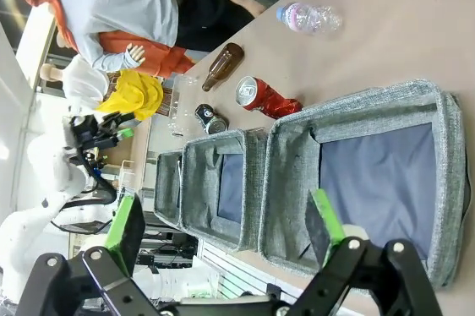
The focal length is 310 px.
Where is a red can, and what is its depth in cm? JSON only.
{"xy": [266, 99], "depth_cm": 49.8}
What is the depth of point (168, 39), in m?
1.31
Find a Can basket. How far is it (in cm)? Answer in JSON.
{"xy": [351, 109], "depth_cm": 34.9}
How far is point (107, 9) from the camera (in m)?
1.13
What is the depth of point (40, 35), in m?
4.64
